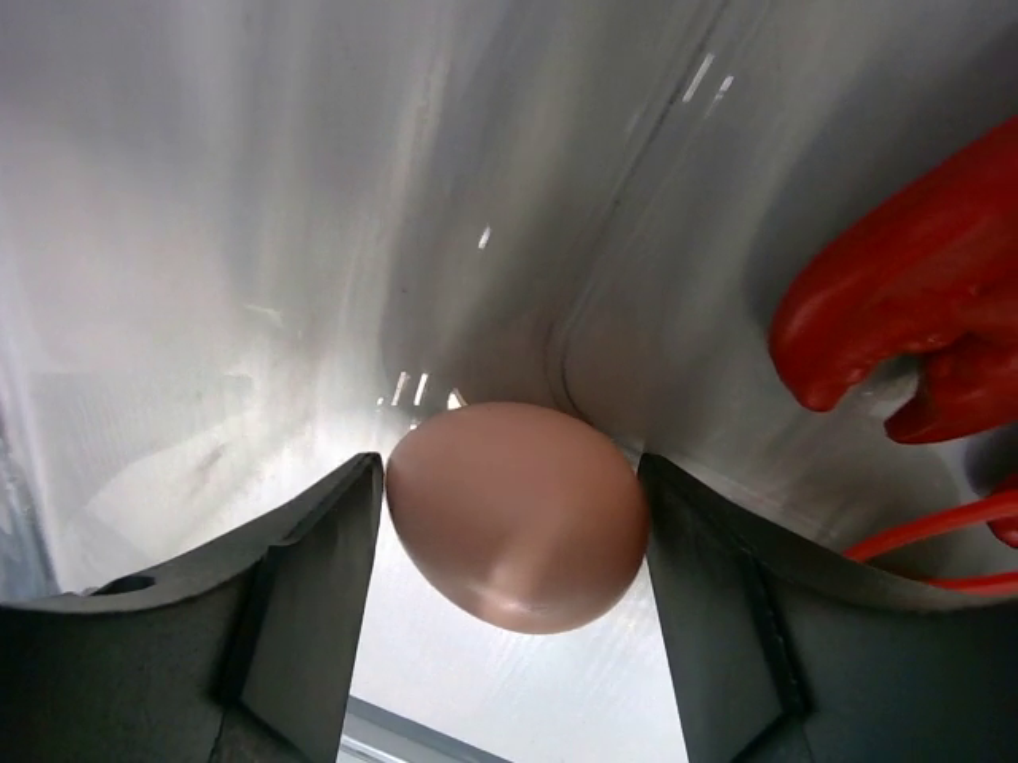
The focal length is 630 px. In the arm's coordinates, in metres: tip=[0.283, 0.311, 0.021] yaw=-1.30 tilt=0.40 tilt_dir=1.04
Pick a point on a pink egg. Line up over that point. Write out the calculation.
Pink egg: at (517, 507)
Where the gripper would land: (507, 469)
Offset right in the image ≈ 0.009 m
Offset up in the image ≈ 0.011 m (measured in the arm's xy plane; from this camera angle, the point appears below the landing spot)
Image right, in the arm's axes = (cos(yaw), sin(yaw)) = (cos(-1.30), sin(-1.30)) = (0.267, -0.964)
Image up, in the arm's axes = (-sin(yaw), cos(yaw)) = (0.964, 0.267)
Move = offset right * image right + offset up * image up = 0.009 * (0.267, -0.964) + 0.011 * (0.964, 0.267) = (0.013, -0.006) m
Target = tip + move = (0.283, 0.311) + (0.013, -0.006) = (0.296, 0.305) m
Length of the move = sqrt(0.013^2 + (-0.006)^2) = 0.014 m
Lined up before the move (within 0.02 m)? 0.014 < 0.02, so yes
